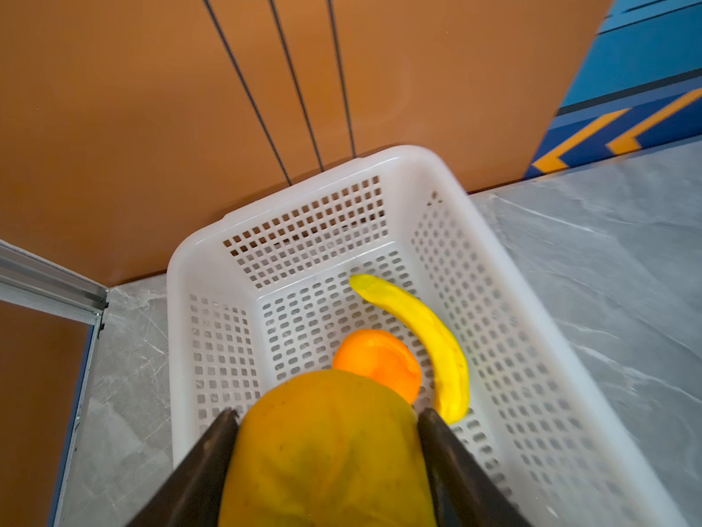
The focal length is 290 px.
(1) Looking at this photo, is the yellow fruit @ (328, 456) farther from the camera than the point at (309, 164)?
a. Yes b. No
Solution: b
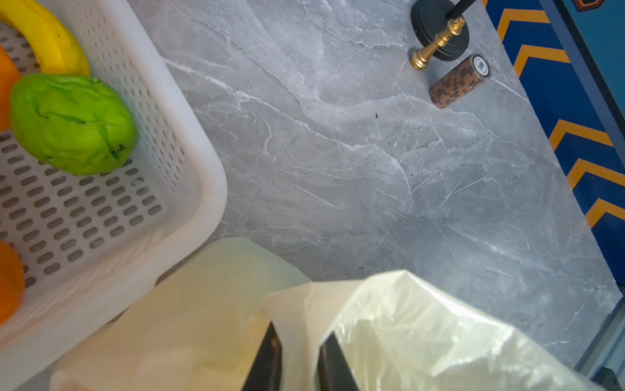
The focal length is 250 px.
(2) Looking at this photo, is the brown cylinder @ (459, 82) farther from the camera than the green fruit @ (71, 124)?
a. No b. Yes
Solution: b
